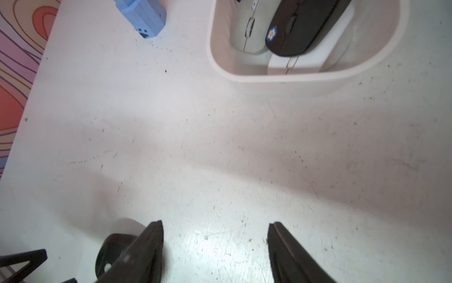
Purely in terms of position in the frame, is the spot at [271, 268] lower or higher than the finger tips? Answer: lower
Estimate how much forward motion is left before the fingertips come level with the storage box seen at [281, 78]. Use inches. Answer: 3.6 in
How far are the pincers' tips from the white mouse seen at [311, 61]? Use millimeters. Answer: 182 mm
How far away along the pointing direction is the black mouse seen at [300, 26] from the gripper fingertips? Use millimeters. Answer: 128 mm
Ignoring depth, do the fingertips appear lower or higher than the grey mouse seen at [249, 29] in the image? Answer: lower
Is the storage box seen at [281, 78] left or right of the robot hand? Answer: right
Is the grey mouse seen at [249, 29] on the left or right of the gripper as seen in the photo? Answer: right
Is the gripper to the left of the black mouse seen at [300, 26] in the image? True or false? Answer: true
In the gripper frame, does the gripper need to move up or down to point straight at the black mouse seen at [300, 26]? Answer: up
